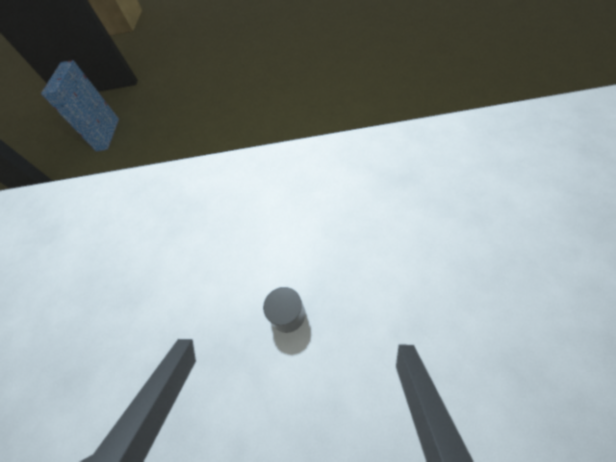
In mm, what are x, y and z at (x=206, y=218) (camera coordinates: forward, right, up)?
(324, -111, 14)

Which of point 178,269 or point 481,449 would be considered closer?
point 481,449

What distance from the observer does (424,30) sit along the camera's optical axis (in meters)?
1.923

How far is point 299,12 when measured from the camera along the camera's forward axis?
2274 millimetres

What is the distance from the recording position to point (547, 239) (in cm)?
26.5

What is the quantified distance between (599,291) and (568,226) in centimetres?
6.1

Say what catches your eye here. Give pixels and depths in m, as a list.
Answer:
- cylinder (284,309): 0.233 m

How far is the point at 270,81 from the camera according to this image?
1821 millimetres

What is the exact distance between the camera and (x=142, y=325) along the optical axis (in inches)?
10.50

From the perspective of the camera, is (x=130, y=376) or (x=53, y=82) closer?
(x=130, y=376)

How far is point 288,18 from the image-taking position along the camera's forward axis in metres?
2.237

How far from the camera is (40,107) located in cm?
197.8

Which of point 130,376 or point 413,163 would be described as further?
point 413,163

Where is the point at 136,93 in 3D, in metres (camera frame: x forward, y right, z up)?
(1.927, -1.122, 0.896)

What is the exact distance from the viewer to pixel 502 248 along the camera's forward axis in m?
0.265

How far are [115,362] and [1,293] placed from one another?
16.7cm

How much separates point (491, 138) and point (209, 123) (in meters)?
1.617

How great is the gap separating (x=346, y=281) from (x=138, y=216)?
0.247m
